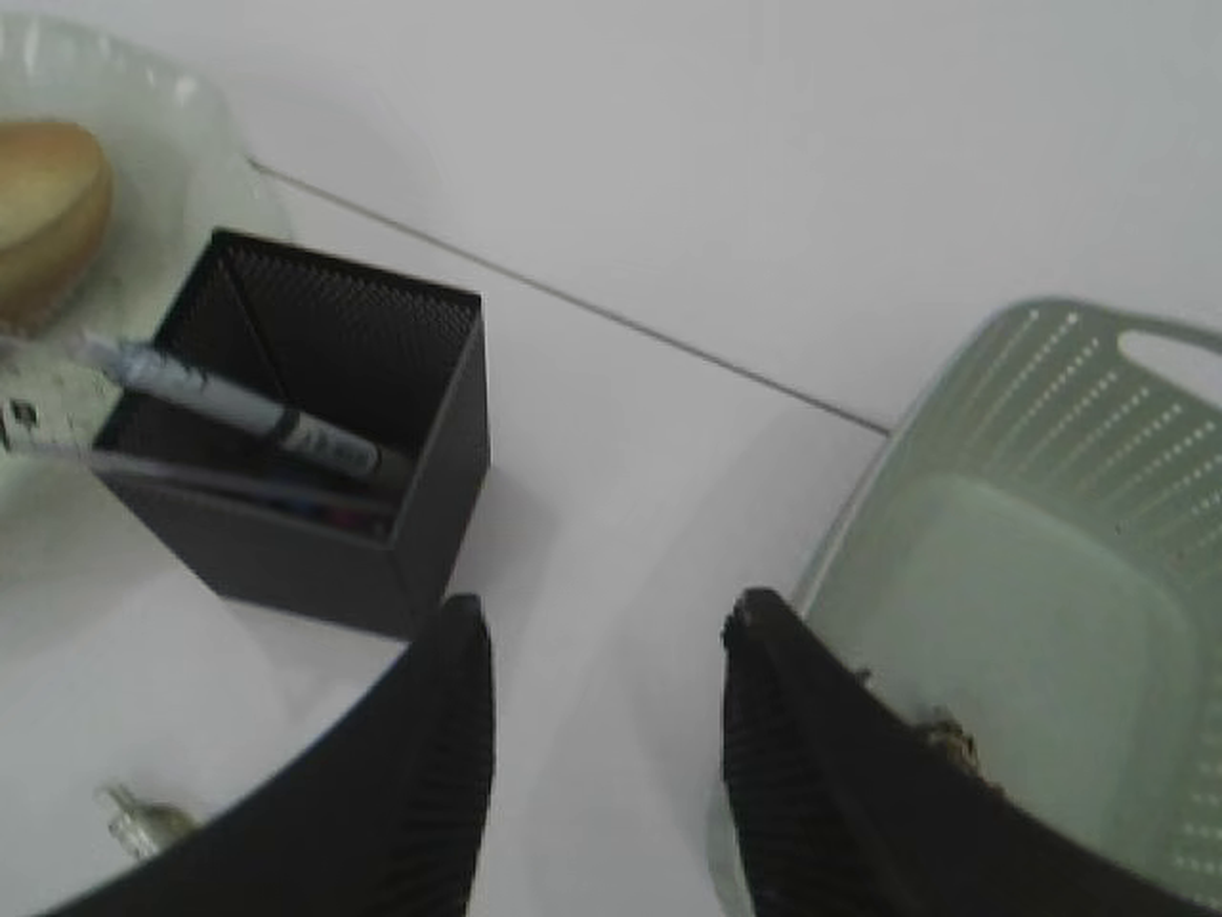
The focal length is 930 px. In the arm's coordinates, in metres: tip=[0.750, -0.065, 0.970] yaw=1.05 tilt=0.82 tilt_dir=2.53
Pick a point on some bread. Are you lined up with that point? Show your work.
Bread: at (58, 182)
Where the gripper would land, going straight down: (539, 733)
Gap right in the image ≈ -0.165 m
Gap up in the image ≈ 0.174 m
Image right, in the arm's axes = (cos(yaw), sin(yaw)) = (cos(1.05), sin(1.05)) = (0.498, 0.867)
Image up, in the arm's axes = (-sin(yaw), cos(yaw)) = (-0.867, 0.498)
Move = gap right × image right + gap up × image up = -0.165 × (0.498, 0.867) + 0.174 × (-0.867, 0.498) = (-0.233, -0.056) m
Goal = tip + move = (0.750, -0.065) + (-0.233, -0.056) = (0.517, -0.121) m
Length of the move = √((-0.233)² + (-0.056)²) = 0.240 m
Lined up (within 0.02 m)? 0.240 ≥ 0.02, so no
